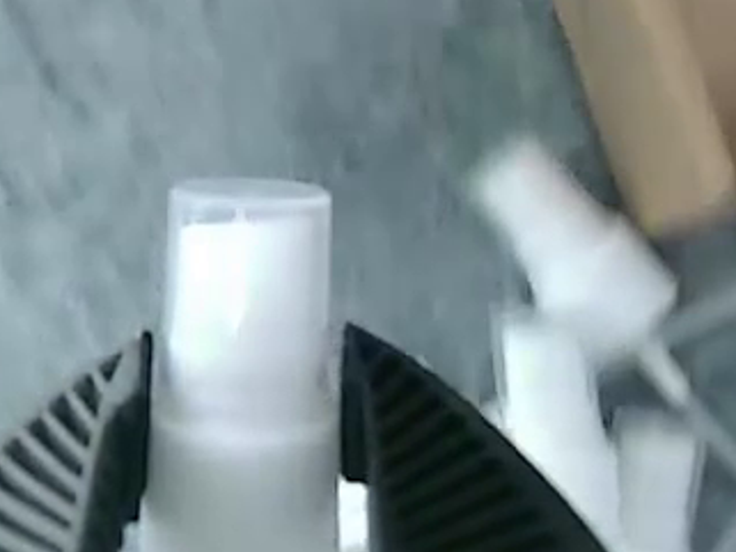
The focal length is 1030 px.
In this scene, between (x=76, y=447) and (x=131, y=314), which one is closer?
(x=76, y=447)

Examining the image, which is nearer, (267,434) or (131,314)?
(267,434)

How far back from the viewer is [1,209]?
241mm

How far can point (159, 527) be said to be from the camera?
12.3 centimetres

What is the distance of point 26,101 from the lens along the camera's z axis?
0.801 feet

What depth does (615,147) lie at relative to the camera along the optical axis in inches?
8.57

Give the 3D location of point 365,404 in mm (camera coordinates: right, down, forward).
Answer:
(0, 15, 122)

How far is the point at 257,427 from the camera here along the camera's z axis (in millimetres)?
119

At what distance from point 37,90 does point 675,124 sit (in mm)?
148

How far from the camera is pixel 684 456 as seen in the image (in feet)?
0.678

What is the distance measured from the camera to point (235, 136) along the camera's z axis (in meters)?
0.240

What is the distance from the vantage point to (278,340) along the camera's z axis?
12.0cm

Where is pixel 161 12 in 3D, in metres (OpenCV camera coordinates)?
(-0.050, -0.064, 0.246)

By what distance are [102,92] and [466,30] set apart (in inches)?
3.45

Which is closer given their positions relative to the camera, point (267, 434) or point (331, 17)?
point (267, 434)

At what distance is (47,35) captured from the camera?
0.246 meters

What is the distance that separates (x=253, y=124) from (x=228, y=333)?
0.129 m

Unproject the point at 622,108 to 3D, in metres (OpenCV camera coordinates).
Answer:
(0.050, -0.033, 0.206)

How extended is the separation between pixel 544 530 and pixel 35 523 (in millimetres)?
48
